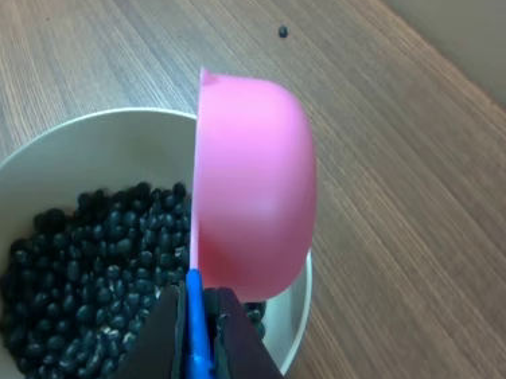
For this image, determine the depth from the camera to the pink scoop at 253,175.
about 123 mm
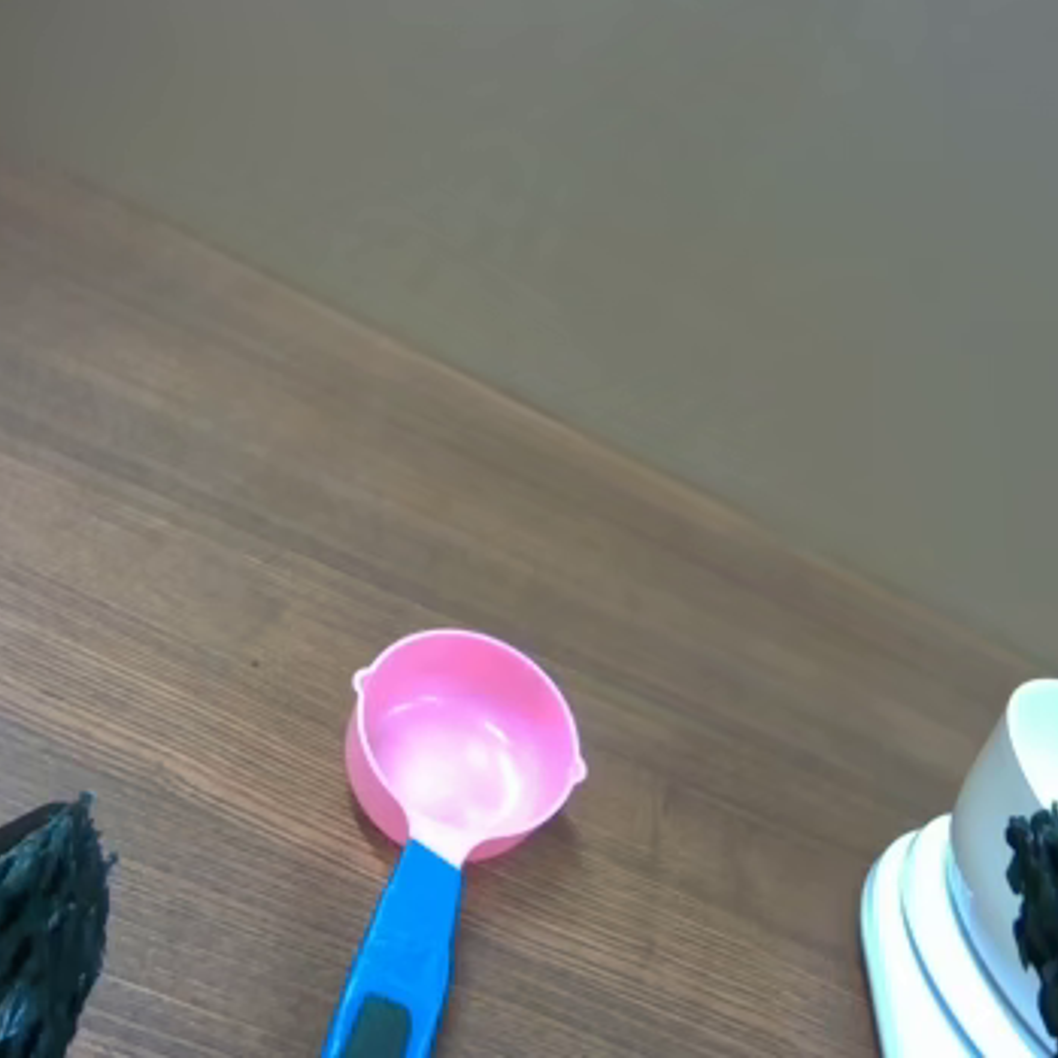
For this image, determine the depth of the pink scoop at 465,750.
about 334 mm
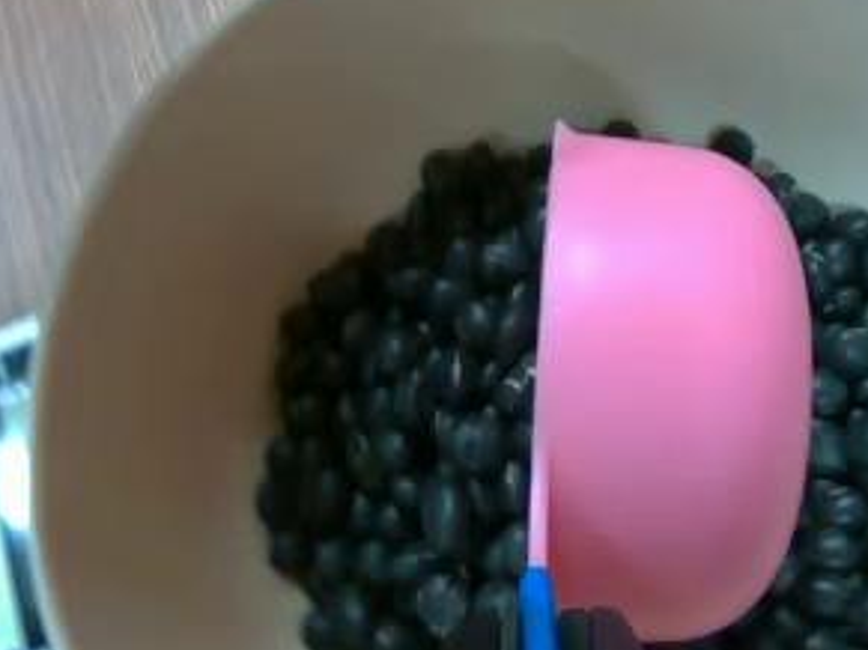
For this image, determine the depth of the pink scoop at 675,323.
about 123 mm
